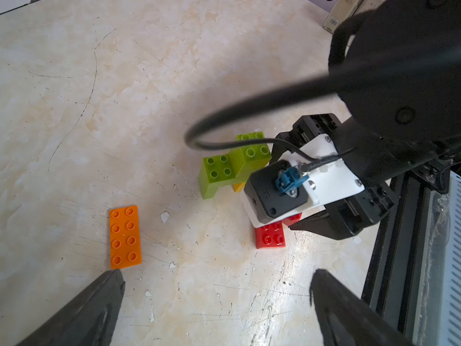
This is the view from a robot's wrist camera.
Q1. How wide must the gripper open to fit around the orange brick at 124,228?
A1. 3.2 cm

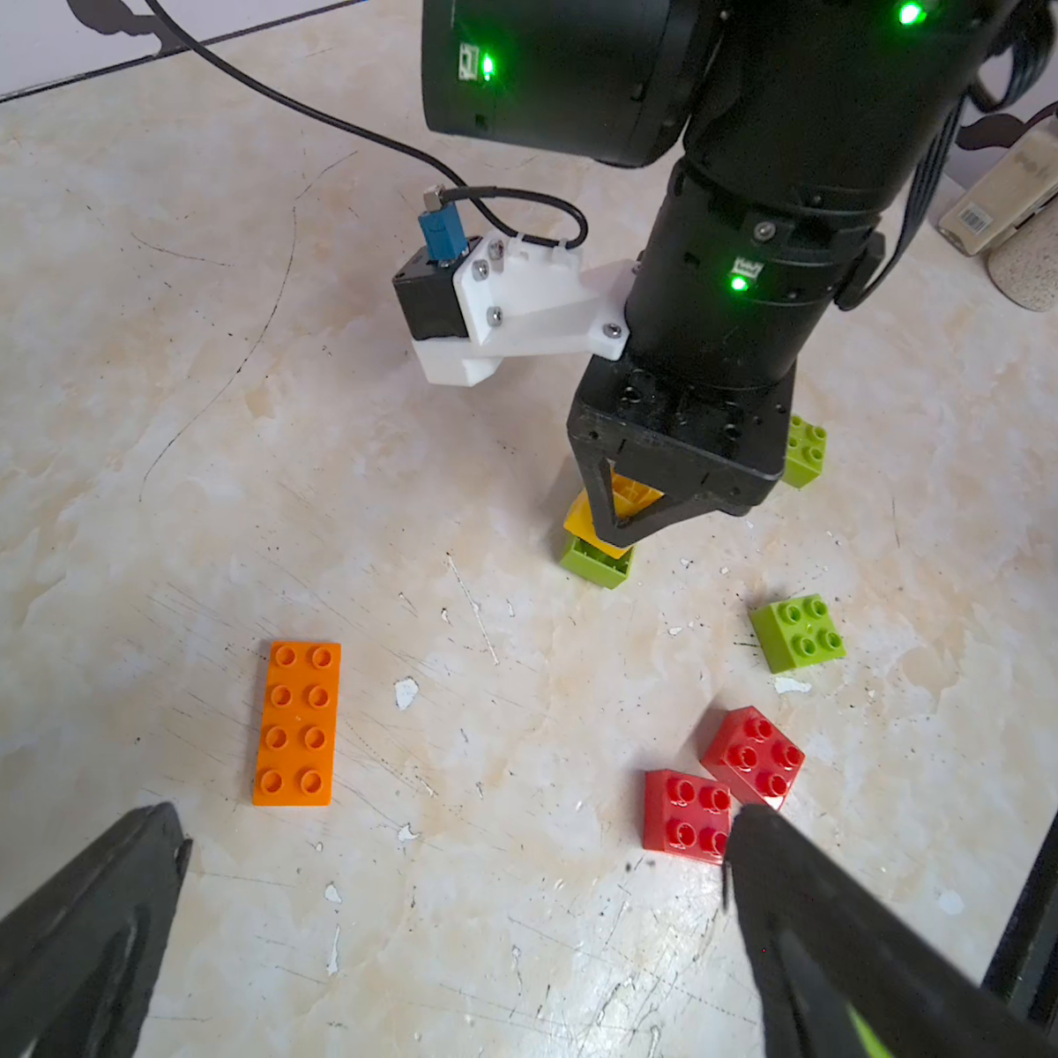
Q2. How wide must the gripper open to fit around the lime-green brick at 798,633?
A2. 3.7 cm

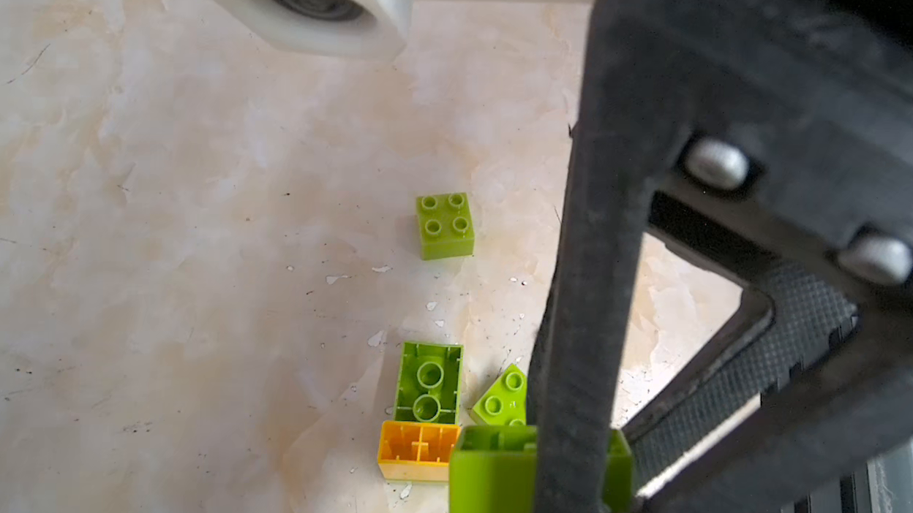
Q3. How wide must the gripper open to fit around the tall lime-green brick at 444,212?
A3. 3.1 cm

